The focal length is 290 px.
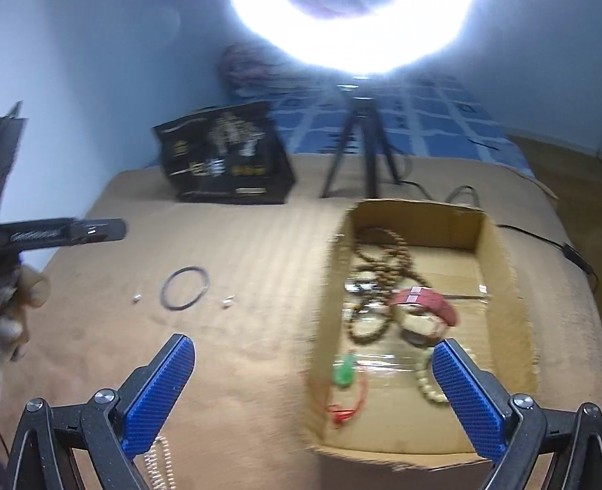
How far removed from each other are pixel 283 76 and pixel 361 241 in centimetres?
92.5

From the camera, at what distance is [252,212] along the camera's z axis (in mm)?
452

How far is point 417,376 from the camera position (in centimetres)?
22.0

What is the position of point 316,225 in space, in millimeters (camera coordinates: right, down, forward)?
(21, -27, 406)

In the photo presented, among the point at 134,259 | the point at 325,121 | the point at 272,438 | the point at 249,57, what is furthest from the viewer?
the point at 249,57

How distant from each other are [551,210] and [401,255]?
337 millimetres

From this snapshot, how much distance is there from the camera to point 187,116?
1.357 ft

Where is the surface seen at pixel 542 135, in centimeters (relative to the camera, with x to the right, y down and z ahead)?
(145.4, -68.1, 119.6)

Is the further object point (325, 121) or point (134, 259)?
point (325, 121)

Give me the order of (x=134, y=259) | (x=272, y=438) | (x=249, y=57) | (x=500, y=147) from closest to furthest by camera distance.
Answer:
(x=272, y=438) < (x=134, y=259) < (x=500, y=147) < (x=249, y=57)

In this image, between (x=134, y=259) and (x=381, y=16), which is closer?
(x=381, y=16)

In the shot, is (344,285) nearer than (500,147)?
Yes

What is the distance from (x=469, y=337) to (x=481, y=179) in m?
0.319

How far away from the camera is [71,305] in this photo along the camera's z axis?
1.191 feet

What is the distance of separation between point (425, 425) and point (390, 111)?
0.790 metres

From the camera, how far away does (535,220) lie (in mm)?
344

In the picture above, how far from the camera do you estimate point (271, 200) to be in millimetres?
454

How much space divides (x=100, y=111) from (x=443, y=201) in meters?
0.815

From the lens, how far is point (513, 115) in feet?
3.957

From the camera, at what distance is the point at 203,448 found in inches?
8.11

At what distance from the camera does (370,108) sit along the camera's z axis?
0.318 meters

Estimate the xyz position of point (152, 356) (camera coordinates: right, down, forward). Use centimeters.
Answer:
(-17.4, 12.7, 28.6)

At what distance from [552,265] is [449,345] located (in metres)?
0.339
